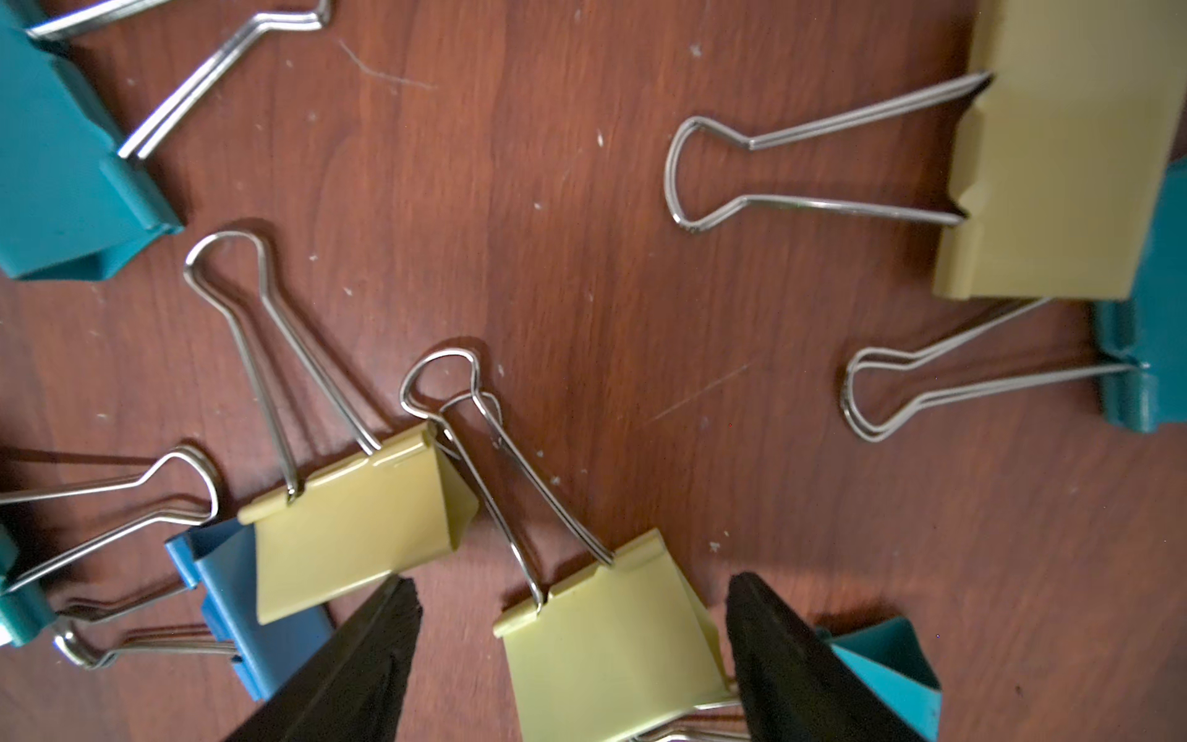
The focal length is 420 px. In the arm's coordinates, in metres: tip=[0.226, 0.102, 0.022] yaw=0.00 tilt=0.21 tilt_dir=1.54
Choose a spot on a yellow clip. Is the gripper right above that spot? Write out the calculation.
Yellow clip: at (611, 648)
Where the gripper would land: (577, 552)
Offset right in the image ≈ 0.008 m
Offset up in the image ≈ -0.014 m
Image right, in the arm's axes = (cos(yaw), sin(yaw)) = (cos(0.00), sin(0.00)) = (1.000, 0.000)
Image up, in the arm's axes = (-sin(yaw), cos(yaw)) = (0.000, 1.000)
Move = offset right × image right + offset up × image up = 0.008 × (1.000, 0.000) + (-0.014) × (0.000, 1.000) = (0.008, -0.014) m
Target = tip + move = (0.226, 0.102) + (0.008, -0.014) = (0.234, 0.088) m
Distance to move = √(0.008² + (-0.014)²) = 0.016 m
Lined up (within 0.02 m)? 0.016 < 0.02, so yes
